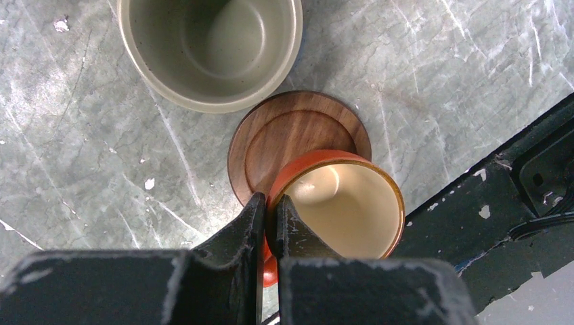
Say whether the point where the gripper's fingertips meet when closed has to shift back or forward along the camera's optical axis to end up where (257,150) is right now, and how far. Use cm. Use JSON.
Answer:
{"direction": "forward", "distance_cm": 2.7}

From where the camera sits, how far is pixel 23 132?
164 millimetres

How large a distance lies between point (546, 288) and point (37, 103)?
0.389 m

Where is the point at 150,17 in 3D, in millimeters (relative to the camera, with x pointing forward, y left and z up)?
(115, 54, 58)

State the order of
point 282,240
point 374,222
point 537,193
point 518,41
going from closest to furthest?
point 282,240 < point 374,222 < point 518,41 < point 537,193

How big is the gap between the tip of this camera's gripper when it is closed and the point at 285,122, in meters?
0.049

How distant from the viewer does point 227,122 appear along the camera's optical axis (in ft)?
0.573

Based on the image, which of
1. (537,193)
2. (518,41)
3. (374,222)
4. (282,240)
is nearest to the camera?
(282,240)

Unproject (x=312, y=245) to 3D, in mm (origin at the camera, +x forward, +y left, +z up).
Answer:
(83, -7, -23)

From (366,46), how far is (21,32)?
0.605ft

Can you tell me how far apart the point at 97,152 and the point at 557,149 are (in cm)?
29.6

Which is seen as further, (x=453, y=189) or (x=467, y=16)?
(x=453, y=189)

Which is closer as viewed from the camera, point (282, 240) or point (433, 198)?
point (282, 240)

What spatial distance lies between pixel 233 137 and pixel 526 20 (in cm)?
19.0

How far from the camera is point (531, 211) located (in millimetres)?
214

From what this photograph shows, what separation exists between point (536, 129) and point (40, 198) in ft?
1.066

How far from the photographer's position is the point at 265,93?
0.117 m

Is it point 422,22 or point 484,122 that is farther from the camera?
point 484,122

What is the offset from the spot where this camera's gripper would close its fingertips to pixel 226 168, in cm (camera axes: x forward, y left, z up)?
(3.4, 3.1, 1.5)

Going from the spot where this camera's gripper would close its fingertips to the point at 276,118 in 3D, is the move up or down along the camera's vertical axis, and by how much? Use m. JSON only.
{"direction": "up", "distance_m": 0.044}

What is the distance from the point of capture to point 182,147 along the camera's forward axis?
0.176 meters

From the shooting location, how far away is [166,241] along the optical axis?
19.5 centimetres

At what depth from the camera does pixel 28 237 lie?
184 mm

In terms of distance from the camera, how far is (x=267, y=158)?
17.8cm

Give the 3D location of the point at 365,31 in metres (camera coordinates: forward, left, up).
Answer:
(0.167, -0.046, 0.076)

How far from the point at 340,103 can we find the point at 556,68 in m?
0.144

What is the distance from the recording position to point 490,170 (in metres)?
0.203
